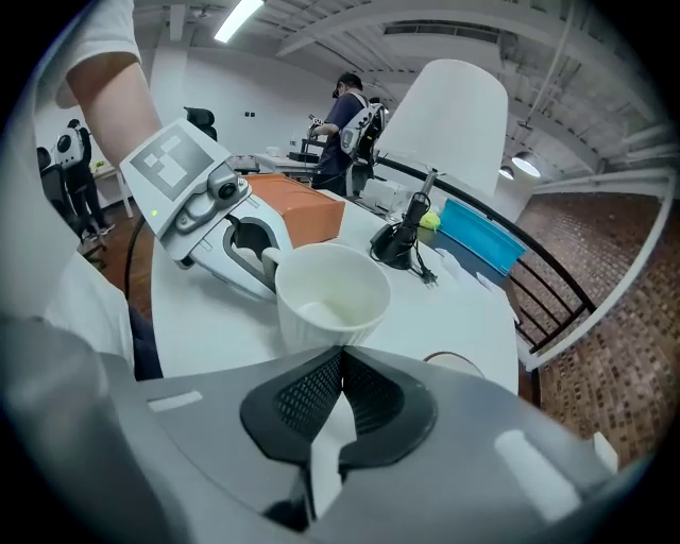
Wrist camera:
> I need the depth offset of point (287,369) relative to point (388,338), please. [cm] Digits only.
-13.0
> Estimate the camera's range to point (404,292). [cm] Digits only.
27.6
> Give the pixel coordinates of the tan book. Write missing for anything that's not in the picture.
missing
